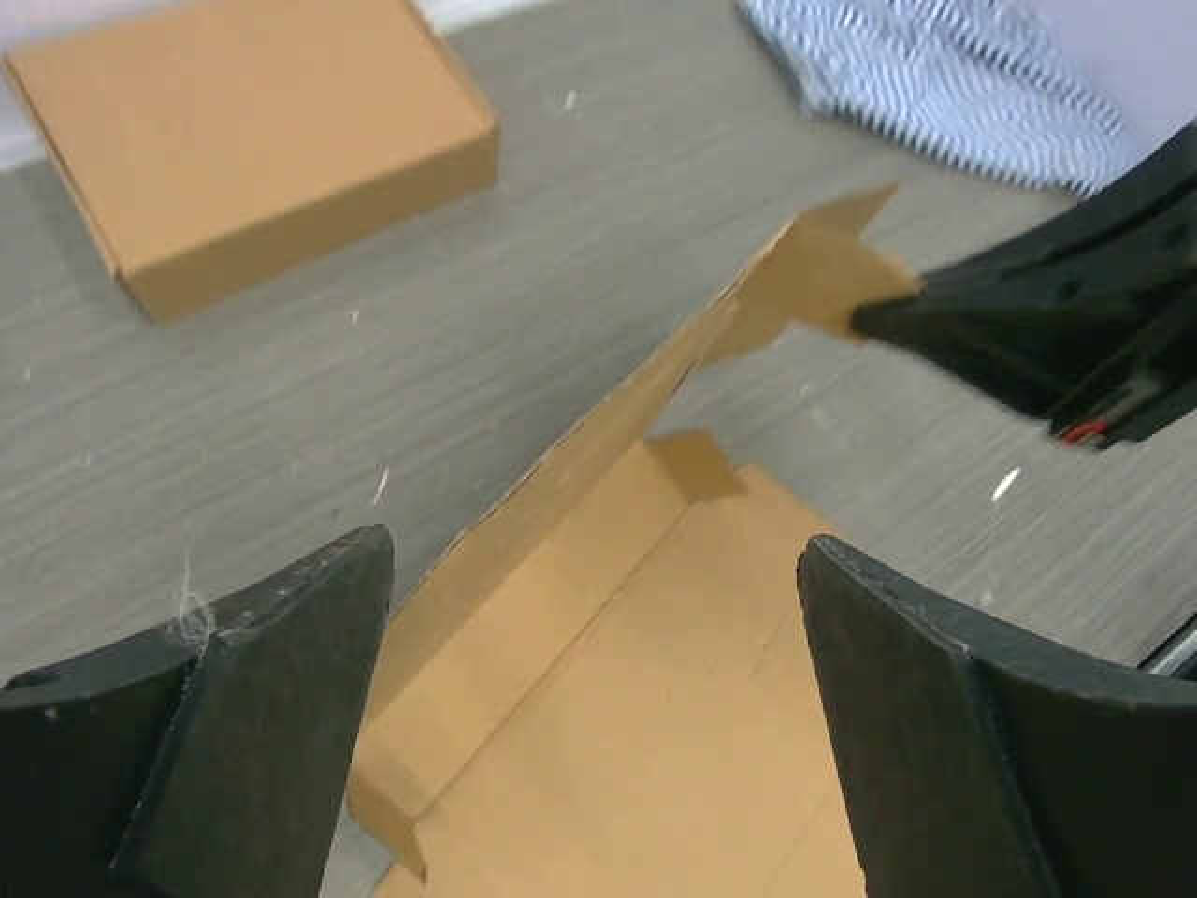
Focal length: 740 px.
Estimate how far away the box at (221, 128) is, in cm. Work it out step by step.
Actual span: about 25.8 cm
Edge pixels: (71, 194), (434, 37)
Span in pixels = sqrt((434 - 71)^2 + (194 - 37)^2) = 395 px
Depth = focal length * actual span / span in pixels = 740 * 25.8 / 395 = 48.3 cm
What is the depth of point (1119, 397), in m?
0.237
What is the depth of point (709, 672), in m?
0.461
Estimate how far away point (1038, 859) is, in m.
0.070
